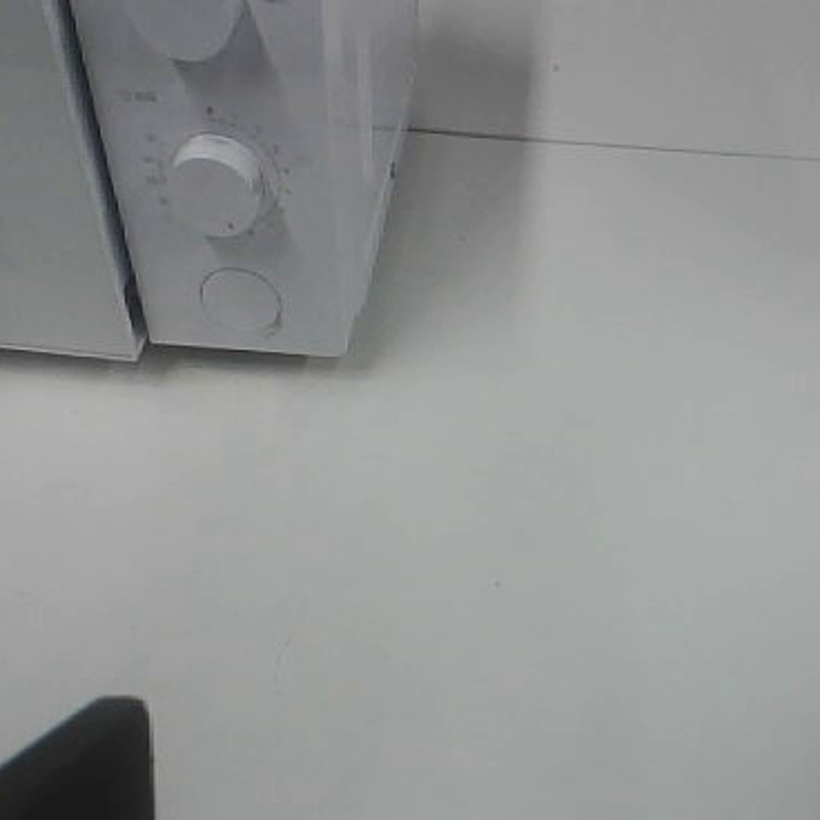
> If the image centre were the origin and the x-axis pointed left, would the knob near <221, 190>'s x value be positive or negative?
positive
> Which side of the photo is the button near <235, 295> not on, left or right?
right
